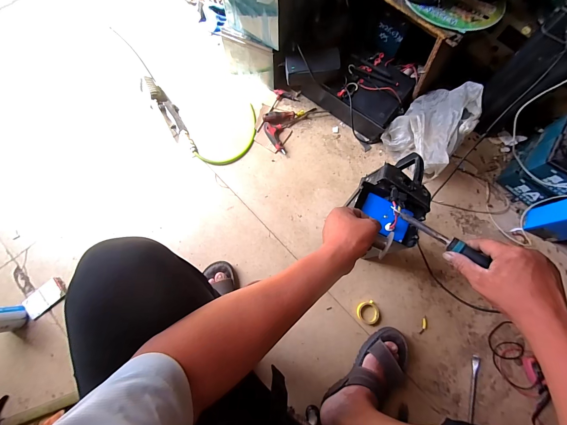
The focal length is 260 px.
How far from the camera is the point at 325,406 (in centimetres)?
61.9

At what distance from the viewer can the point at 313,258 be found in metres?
0.35

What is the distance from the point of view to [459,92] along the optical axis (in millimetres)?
689

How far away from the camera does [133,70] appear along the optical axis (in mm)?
925

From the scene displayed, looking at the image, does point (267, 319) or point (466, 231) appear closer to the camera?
point (267, 319)

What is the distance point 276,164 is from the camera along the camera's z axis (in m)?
0.85

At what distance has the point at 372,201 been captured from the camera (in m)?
0.54

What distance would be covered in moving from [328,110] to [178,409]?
35.50 inches

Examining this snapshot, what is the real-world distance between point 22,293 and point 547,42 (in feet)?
4.94

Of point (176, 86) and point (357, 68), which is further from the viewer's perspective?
point (176, 86)

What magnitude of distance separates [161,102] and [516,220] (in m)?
1.20

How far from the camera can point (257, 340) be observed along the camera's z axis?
0.28 m

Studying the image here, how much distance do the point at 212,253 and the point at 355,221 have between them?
513 mm

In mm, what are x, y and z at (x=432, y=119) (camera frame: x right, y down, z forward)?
(417, -260, 731)

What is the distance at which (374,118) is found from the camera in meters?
0.80

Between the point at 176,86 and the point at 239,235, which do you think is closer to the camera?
the point at 239,235

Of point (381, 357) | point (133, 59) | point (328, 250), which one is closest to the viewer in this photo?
point (328, 250)

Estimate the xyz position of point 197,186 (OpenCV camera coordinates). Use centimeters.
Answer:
(-27.6, -8.3, 83.5)

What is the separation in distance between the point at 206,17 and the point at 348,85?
638mm

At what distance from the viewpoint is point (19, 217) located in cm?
81.8

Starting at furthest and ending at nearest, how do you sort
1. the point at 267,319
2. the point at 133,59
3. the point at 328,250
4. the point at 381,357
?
1. the point at 133,59
2. the point at 381,357
3. the point at 328,250
4. the point at 267,319

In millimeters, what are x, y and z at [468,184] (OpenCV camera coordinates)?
(598, -91, 847)

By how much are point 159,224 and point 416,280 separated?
2.575 ft
